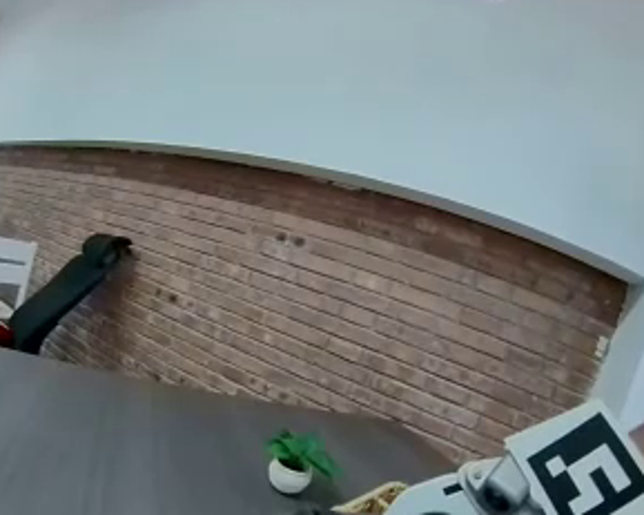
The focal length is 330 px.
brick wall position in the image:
[330, 299]
